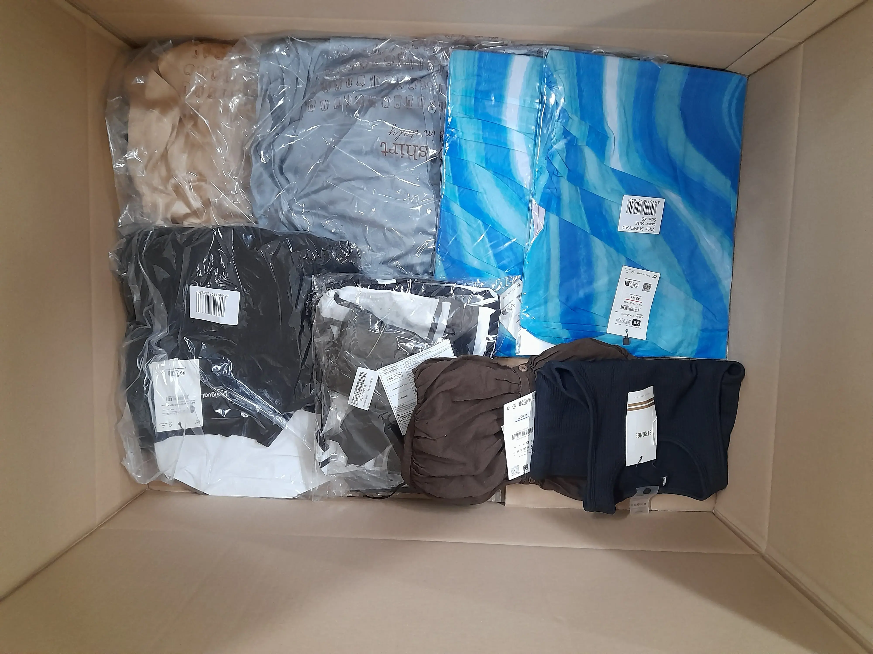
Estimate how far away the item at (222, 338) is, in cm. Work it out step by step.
Endpoints: (168, 226), (168, 478)
Real span ≈ 32.6 cm
Span in pixels = 478 - 226 = 252 px
Focal length ≈ 630 px
Distance = focal length × real span / span in pixels = 630 × 32.6 / 252 = 81.5 cm
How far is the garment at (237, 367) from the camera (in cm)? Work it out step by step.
Endpoints: (149, 230), (149, 479)
Real span ≈ 32.2 cm
Span in pixels = 479 - 230 = 249 px
Distance = focal length × real span / span in pixels = 630 × 32.2 / 249 = 81.5 cm
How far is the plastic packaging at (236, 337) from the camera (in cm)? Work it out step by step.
Endpoints: (146, 229), (146, 479)
Real span ≈ 32.4 cm
Span in pixels = 479 - 229 = 250 px
Distance = focal length × real span / span in pixels = 630 × 32.4 / 250 = 81.6 cm
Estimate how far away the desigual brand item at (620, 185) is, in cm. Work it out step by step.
Endpoints: (632, 58), (634, 353)
Real span ≈ 37.9 cm
Span in pixels = √((634 - 632)² + (353 - 58)²) = 295 px
Distance = focal length × real span / span in pixels = 630 × 37.9 / 295 = 80.9 cm
